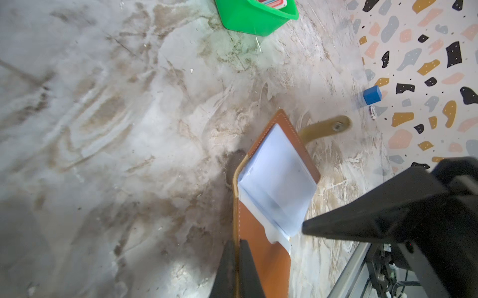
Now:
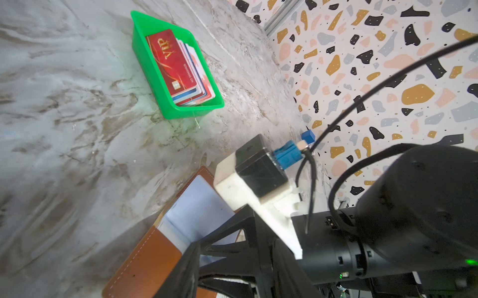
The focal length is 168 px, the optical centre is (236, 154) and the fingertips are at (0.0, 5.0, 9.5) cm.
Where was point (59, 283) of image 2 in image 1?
[115, 193]
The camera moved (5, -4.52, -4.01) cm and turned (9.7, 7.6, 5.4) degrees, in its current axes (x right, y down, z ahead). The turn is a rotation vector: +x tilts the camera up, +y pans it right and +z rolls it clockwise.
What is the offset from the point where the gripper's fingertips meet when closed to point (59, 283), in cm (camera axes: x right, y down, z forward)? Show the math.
Same point in image 1: (115, 193)
Lens distortion: small, but non-square pixels can throw off triangulation
Estimated depth ≈ 12.4 cm
Right of the camera ≈ -13.1 cm
Down from the camera ≈ 9.0 cm
From the fingertips = (right, down, depth) - fingertips = (-13.1, 9.0, 12.4) - (0.0, 5.0, 9.5) = (-13.1, 4.0, 2.9) cm
Between the fingers? no
